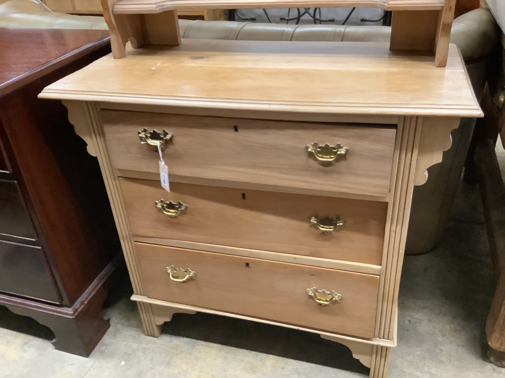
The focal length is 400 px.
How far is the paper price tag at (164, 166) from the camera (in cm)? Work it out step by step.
Opposite edges: (159, 143), (164, 188)
True size ≈ 10.1 cm
Size in the image = √((164 - 159)² + (188 - 143)²) = 45 px
Distance from the camera = focal length × true size / size in the image = 400 × 10.1 / 45 = 89.8 cm
